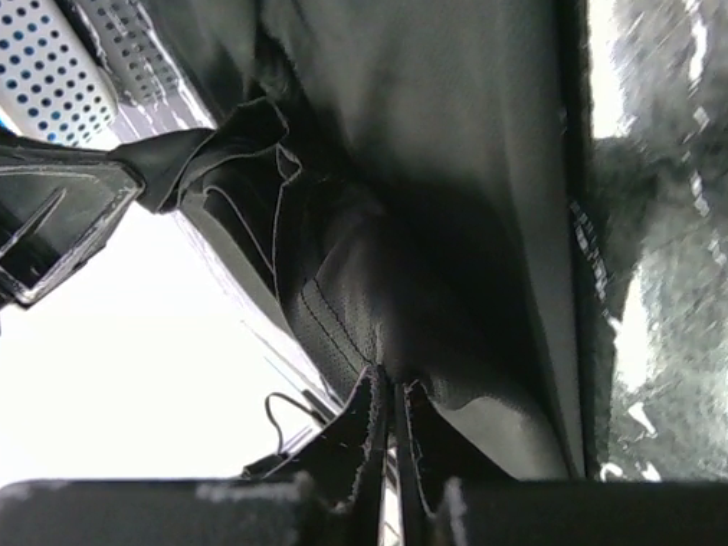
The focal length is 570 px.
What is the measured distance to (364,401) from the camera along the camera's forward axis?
0.11 m

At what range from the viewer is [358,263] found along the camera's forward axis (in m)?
0.18

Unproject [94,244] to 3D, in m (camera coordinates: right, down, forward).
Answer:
(-0.125, -0.013, 0.269)

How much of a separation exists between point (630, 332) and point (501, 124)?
65mm

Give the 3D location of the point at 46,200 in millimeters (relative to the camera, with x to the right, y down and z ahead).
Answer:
(-142, -32, 262)

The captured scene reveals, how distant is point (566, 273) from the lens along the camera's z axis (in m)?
0.15

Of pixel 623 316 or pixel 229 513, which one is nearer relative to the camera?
pixel 229 513

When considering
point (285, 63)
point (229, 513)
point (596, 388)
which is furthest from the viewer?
point (285, 63)

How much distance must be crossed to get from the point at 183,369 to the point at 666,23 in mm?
905

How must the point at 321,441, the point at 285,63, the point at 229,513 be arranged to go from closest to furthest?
the point at 229,513
the point at 321,441
the point at 285,63

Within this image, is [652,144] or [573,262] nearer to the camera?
[652,144]

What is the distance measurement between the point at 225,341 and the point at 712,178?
2.927 feet

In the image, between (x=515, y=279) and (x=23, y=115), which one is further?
(x=23, y=115)

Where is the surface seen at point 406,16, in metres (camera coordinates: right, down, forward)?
(0.010, -0.062, 0.139)

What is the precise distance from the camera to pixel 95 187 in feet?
0.84

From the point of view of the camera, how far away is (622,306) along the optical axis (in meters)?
0.14

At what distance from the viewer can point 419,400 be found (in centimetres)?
11.0

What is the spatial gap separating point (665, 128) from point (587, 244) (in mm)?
42

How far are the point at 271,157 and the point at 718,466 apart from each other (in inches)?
7.31

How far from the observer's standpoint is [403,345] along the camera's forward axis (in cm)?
15.4

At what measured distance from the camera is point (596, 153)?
118 mm

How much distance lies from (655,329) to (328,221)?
11.1 cm

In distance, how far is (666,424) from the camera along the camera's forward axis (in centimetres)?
15.7
